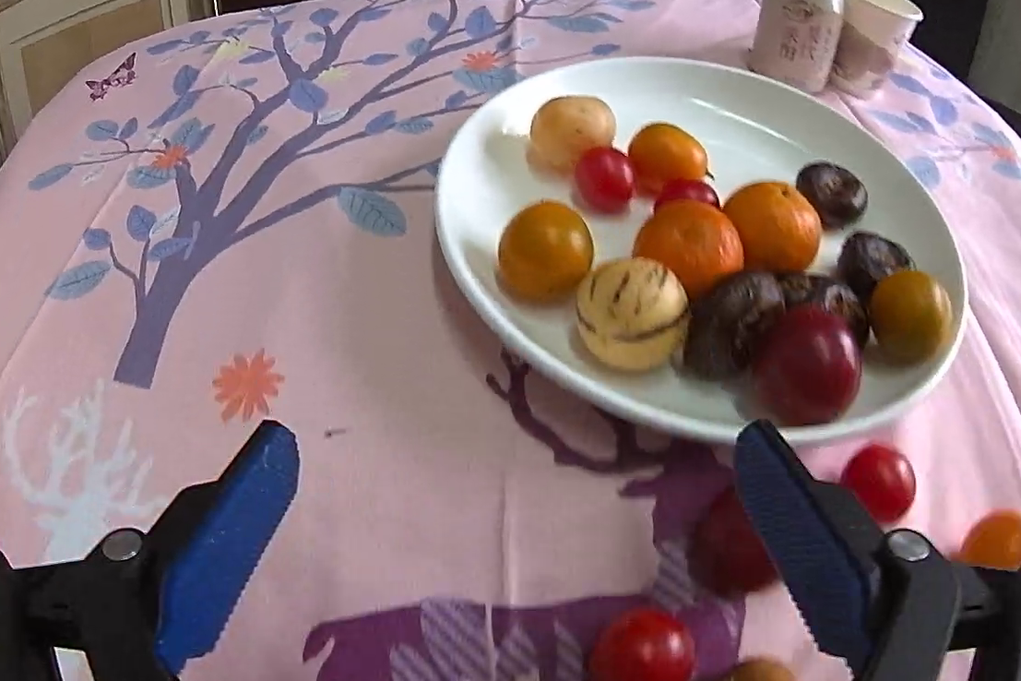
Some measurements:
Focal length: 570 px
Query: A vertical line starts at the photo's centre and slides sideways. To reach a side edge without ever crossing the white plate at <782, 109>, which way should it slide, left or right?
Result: left
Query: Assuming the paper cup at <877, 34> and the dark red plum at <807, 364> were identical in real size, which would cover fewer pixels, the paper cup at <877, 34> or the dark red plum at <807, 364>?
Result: the paper cup
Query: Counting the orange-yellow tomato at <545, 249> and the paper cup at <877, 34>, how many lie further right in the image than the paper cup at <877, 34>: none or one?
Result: none
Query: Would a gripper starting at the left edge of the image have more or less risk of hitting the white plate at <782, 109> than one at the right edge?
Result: less
